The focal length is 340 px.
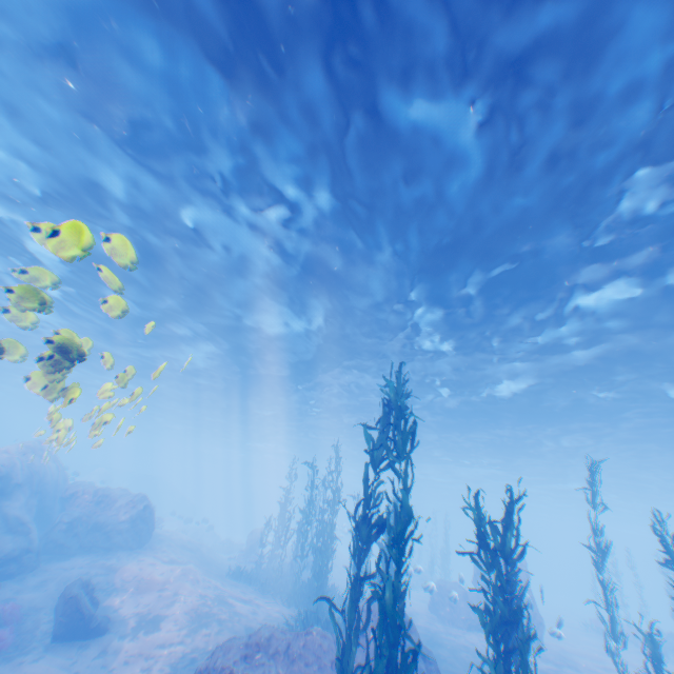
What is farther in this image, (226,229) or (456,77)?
(226,229)

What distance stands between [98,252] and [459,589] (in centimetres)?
2736

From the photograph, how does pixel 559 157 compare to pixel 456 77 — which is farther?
pixel 559 157

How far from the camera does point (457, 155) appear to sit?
9078 millimetres

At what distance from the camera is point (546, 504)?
181ft

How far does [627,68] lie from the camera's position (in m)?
7.00

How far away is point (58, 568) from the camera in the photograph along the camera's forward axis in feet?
50.1

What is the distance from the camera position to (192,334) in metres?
21.3

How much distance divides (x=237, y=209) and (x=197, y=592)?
1600 cm

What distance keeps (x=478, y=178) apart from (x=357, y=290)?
258 inches

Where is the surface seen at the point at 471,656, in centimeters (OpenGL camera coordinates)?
(554, -1320, -1391)

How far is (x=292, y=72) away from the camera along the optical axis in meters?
8.02

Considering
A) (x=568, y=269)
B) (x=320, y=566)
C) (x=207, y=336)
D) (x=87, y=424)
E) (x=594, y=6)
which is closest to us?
(x=594, y=6)

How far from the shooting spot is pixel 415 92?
26.2ft

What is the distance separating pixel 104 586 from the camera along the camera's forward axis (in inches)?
569

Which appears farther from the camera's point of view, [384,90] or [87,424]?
[87,424]

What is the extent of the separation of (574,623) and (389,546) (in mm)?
35842

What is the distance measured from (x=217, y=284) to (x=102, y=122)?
7396 millimetres

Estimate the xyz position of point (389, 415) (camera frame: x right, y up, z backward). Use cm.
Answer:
(143, -216, -927)

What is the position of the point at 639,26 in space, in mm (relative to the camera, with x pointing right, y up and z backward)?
(5791, 5932, -6445)

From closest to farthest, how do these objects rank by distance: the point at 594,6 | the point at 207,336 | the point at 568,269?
1. the point at 594,6
2. the point at 568,269
3. the point at 207,336

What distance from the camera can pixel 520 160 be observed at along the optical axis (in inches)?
352

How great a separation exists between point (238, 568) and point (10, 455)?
13681 millimetres
